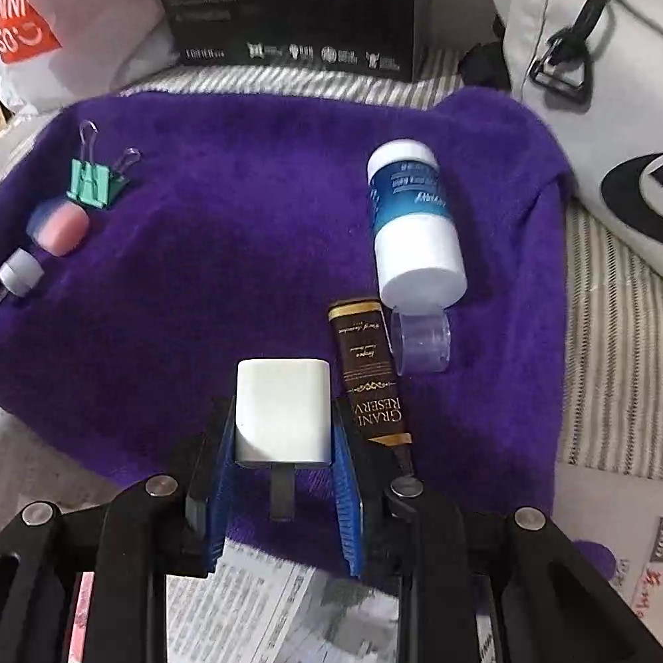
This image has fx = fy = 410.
(1) What's the distance to the blue-and-white bottle from the camera position (cm)? A rough figure will do.
Solution: The depth is 15 centimeters.
(2) depth check: the black-and-gold tube vs the white charger block, which is farther
Solution: It would be the black-and-gold tube.
(3) If I drew a straight line from the blue-and-white bottle at (413, 221) to the black-and-gold tube at (370, 371), how long would it be (cm)? A rough figure will do.
Solution: Around 6 centimeters.
